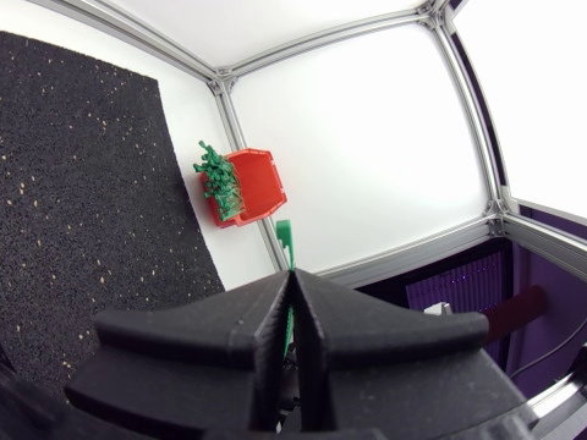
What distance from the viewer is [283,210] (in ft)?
2.865

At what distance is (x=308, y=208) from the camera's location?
860mm

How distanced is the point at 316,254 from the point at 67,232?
2.447 ft

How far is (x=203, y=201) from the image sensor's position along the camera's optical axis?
556 mm

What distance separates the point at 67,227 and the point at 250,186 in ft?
1.757

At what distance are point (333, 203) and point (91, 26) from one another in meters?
0.773

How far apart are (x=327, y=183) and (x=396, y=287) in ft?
6.613

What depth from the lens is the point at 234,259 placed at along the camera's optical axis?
2.026 feet

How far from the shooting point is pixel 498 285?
2.410 meters

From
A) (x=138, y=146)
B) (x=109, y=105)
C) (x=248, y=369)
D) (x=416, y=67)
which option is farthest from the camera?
(x=416, y=67)

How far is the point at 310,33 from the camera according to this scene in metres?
0.704

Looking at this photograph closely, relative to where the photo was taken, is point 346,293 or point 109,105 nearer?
point 346,293

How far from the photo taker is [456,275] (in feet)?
8.107

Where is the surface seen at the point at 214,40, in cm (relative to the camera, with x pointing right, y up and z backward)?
(-20.4, 45.6, -58.4)

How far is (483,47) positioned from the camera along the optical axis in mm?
517

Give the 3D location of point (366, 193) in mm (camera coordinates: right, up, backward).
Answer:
(222, 78, -824)

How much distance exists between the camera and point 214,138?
0.710 m

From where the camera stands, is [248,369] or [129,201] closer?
[248,369]

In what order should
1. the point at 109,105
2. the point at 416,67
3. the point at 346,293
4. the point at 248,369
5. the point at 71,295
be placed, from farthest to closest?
the point at 416,67
the point at 109,105
the point at 71,295
the point at 346,293
the point at 248,369

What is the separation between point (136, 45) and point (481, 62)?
2.888 ft

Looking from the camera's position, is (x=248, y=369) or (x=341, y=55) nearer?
(x=248, y=369)

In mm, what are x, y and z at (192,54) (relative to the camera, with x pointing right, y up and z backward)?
(-262, 424, -590)

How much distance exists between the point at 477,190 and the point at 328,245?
0.534 m
